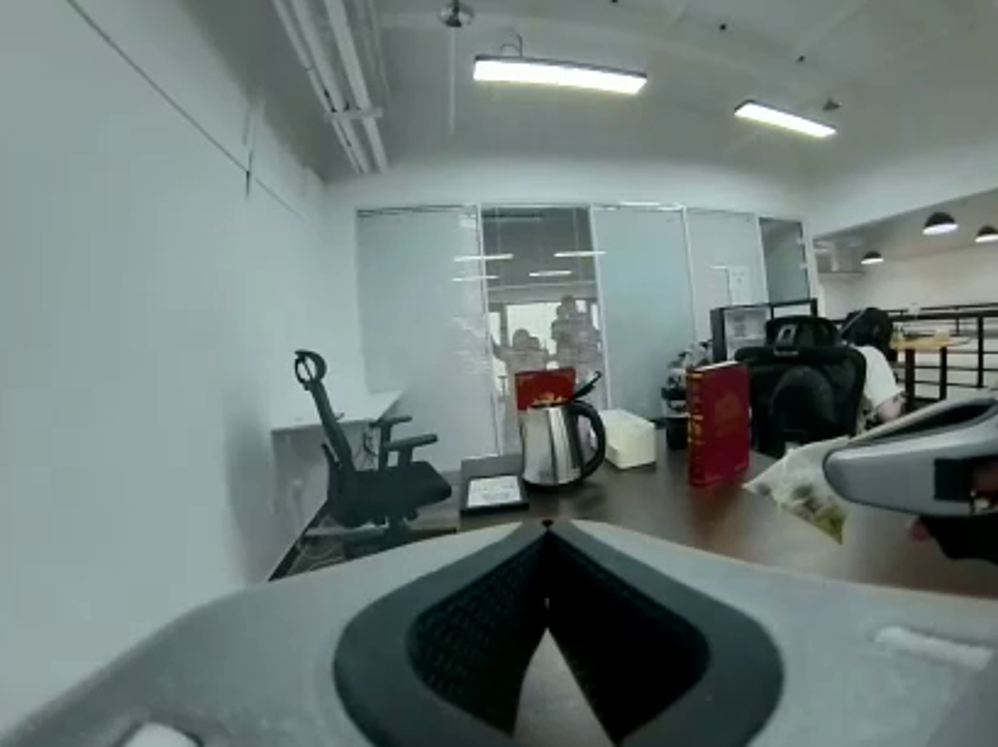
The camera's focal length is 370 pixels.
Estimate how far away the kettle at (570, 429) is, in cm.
90.0
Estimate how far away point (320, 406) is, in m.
1.45
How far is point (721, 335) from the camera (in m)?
2.76
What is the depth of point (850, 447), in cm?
14.9
